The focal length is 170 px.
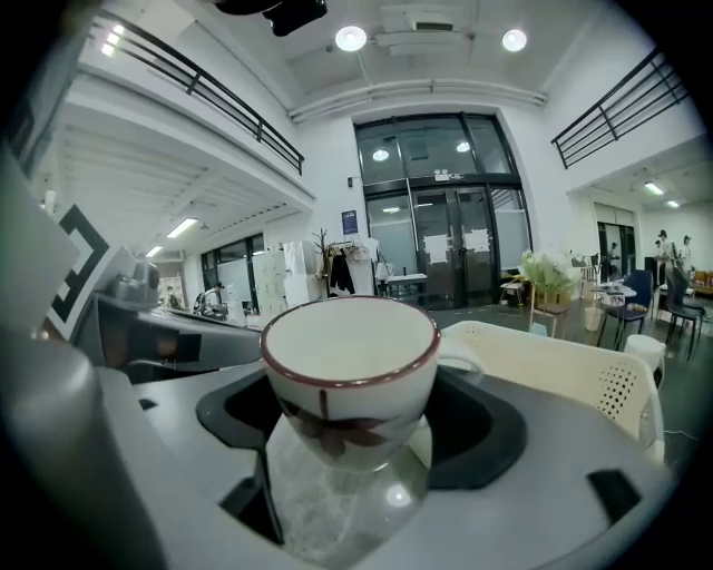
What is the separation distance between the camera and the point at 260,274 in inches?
128.67

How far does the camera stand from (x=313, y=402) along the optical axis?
0.270ft

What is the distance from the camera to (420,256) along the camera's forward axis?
10.375 ft

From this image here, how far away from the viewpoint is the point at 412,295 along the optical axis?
3.321 meters

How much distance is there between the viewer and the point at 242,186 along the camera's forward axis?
7.537 feet

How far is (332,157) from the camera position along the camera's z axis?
311.6 cm

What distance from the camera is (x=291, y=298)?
9.977 ft

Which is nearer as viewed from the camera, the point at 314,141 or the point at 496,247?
the point at 496,247

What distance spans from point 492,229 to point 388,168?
2511mm

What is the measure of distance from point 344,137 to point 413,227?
2.527m

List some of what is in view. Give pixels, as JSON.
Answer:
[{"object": "white cup", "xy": [348, 355]}]

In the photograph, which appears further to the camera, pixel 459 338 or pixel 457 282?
pixel 457 282

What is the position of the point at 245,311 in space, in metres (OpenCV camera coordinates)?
(-3.164, 0.812, 4.289)

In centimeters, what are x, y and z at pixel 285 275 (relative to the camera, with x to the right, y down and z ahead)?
(-135.8, -14.2, 310.3)

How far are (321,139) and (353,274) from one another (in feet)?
10.454

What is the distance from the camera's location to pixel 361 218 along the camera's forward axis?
10.258 feet

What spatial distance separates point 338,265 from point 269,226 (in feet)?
6.731
